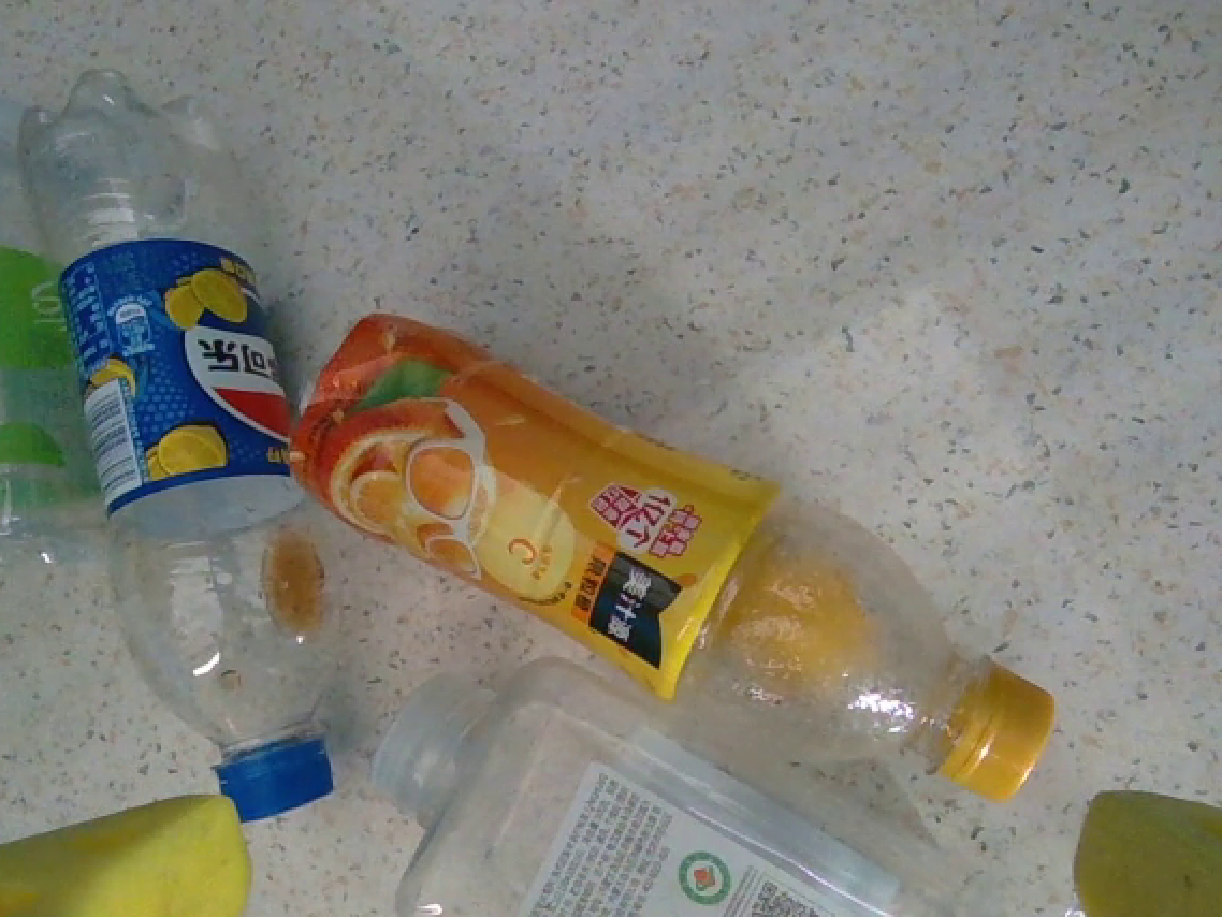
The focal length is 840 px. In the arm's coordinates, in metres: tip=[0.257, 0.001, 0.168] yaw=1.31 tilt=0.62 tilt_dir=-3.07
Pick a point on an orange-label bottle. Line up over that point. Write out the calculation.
Orange-label bottle: pixel (611, 531)
Where the gripper would land: (762, 725)
Offset right in the picture ~ -0.034 m
Offset up in the picture ~ 0.046 m
Picture right, in the arm's axes = (cos(yaw), sin(yaw)) = (cos(1.31), sin(1.31)) = (0.258, 0.966)
Picture up, in the arm's axes = (-sin(yaw), cos(yaw)) = (-0.966, 0.258)
Move = offset right * picture right + offset up * picture up = -0.034 * (0.258, 0.966) + 0.046 * (-0.966, 0.258) = (-0.053, -0.021) m
New position = tip + move = (0.257, 0.001) + (-0.053, -0.021) = (0.204, -0.020) m
Distance to move = sqrt((-0.053)**2 + (-0.021)**2) = 0.057 m
Lined up to begin with (within 0.02 m)? 0.057 >= 0.02, so no
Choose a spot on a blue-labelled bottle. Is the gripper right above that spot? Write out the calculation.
Blue-labelled bottle: pixel (149, 220)
Where the gripper would land: (762, 725)
Offset right in the picture ~ -0.181 m
Offset up in the picture ~ 0.147 m
Picture right, in the arm's axes = (cos(yaw), sin(yaw)) = (cos(1.31), sin(1.31)) = (0.258, 0.966)
Picture up, in the arm's axes = (-sin(yaw), cos(yaw)) = (-0.966, 0.258)
Move = offset right * picture right + offset up * picture up = -0.181 * (0.258, 0.966) + 0.147 * (-0.966, 0.258) = (-0.189, -0.137) m
New position = tip + move = (0.257, 0.001) + (-0.189, -0.137) = (0.068, -0.136) m
Distance to move = sqrt((-0.189)**2 + (-0.137)**2) = 0.233 m
Lined up (within 0.02 m)? 0.233 >= 0.02, so no
